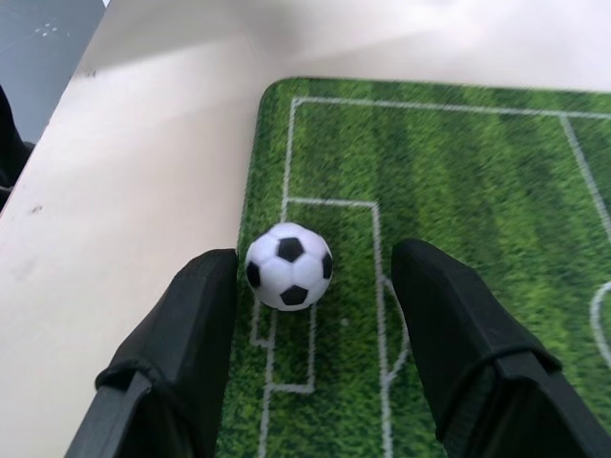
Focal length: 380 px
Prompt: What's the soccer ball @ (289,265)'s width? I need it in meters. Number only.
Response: 0.023

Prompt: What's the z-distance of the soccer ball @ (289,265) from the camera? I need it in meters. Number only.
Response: 0.094

